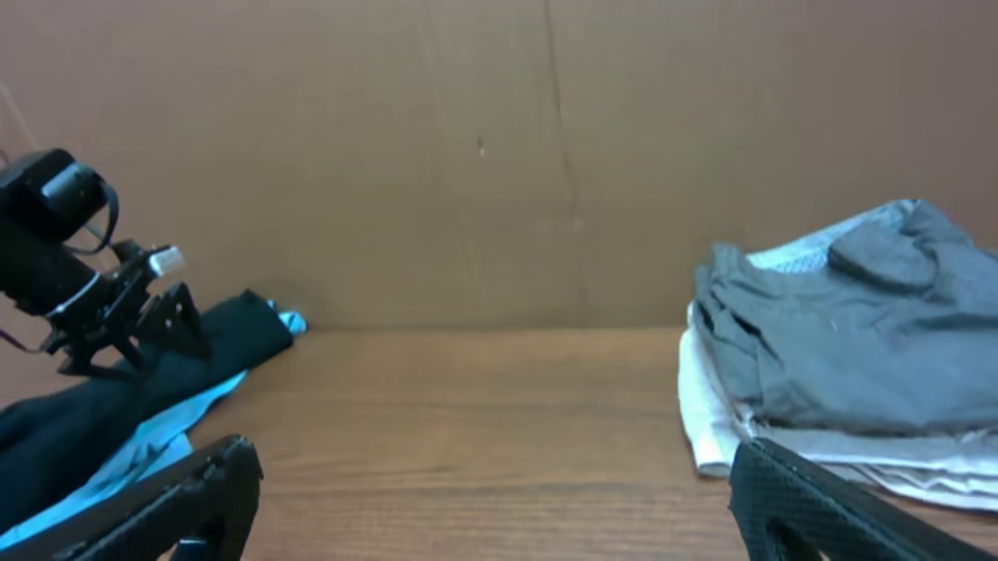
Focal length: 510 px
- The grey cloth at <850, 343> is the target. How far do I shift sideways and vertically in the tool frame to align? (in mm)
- The gripper should go 287 mm right and 146 mm down.
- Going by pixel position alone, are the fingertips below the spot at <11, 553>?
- No.
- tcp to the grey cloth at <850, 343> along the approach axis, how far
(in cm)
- Around 27.9 cm to go.
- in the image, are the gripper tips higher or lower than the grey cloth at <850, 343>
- In the image, the gripper tips appear lower than the grey cloth at <850, 343>.
